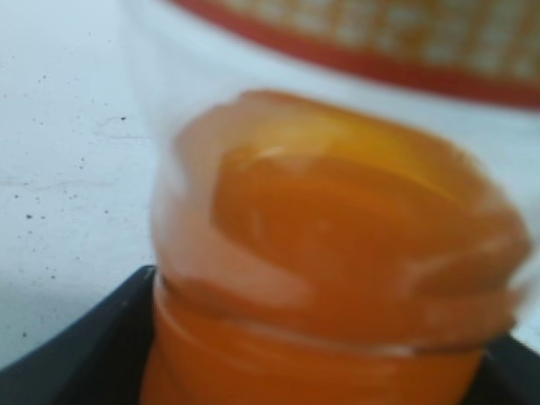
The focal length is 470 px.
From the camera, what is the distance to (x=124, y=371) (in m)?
0.088

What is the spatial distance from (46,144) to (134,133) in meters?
0.043

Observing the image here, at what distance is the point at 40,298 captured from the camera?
0.177m

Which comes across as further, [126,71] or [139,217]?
[126,71]

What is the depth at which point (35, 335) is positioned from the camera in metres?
0.166

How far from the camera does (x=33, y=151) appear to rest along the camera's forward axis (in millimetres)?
230

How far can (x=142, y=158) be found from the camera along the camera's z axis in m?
0.241

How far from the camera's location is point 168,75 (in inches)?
11.26

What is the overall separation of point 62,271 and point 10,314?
0.023m

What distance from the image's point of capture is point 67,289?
181 millimetres

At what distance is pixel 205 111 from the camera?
0.864 ft

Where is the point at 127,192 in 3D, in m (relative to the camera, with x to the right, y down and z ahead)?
(-0.067, -0.005, 0.222)

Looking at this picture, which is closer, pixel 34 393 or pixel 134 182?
pixel 34 393

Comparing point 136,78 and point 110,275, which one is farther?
point 136,78

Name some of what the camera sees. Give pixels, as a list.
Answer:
- orange bottle [330,277]

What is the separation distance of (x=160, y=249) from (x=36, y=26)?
0.686 ft

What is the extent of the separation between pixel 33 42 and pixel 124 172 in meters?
0.134

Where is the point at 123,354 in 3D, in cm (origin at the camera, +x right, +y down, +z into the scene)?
(-2.6, 2.7, 8.7)
